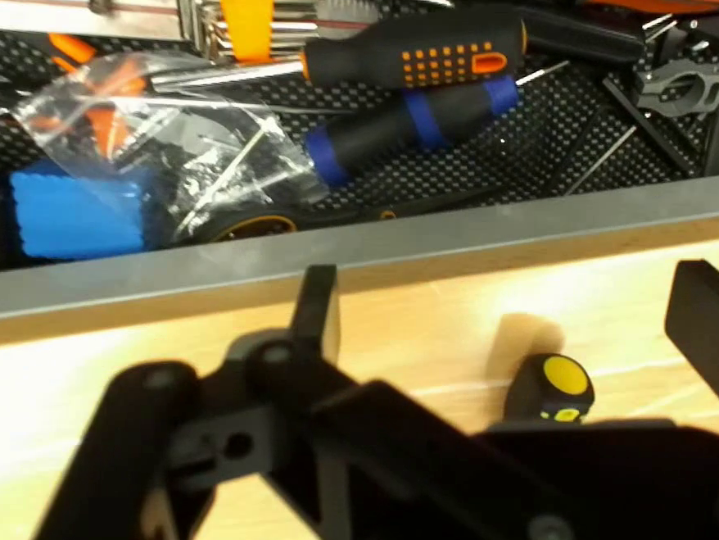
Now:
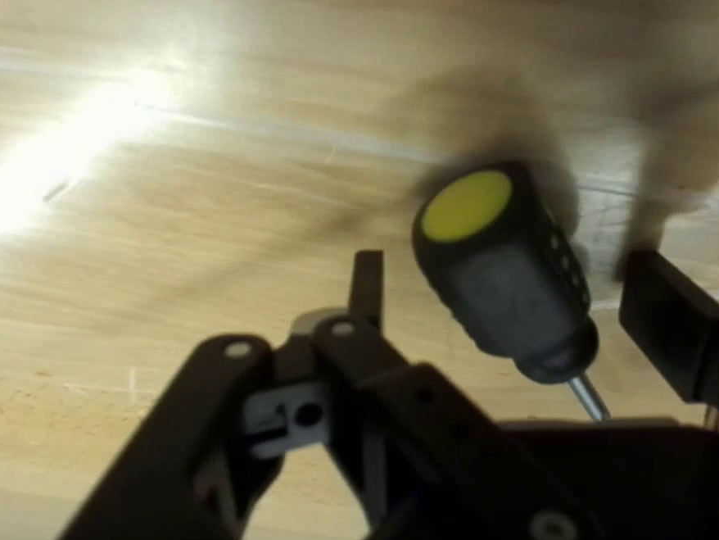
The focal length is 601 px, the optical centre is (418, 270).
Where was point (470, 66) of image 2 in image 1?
[534, 346]
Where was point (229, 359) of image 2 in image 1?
on the gripper
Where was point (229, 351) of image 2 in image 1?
on the gripper
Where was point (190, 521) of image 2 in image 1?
on the gripper
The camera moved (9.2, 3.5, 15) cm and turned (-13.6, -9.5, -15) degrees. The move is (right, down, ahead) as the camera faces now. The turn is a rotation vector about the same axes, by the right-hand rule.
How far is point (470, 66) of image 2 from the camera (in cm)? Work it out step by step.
Match in image 1: (534, 346)
Lens distortion: small
With the camera's turn undone = (534, 346) rotated by (13.6, 9.5, 15) degrees = (634, 246)
Shift in y = 246 - 66 = 180 px
Pixels from centre = 246 - 270 = -24 px
Depth = (focal length * move down - pixels from centre * move ahead) / shift = (601 * 3.5 - (-24) * 15) / 180 = (2103.5 - (-360)) / 180 = 2463.5 / 180 = 13.7 cm
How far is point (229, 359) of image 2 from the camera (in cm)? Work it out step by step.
Match in image 1: it moves with the camera, so can't triangulate
Estimated depth: about 11.0 cm
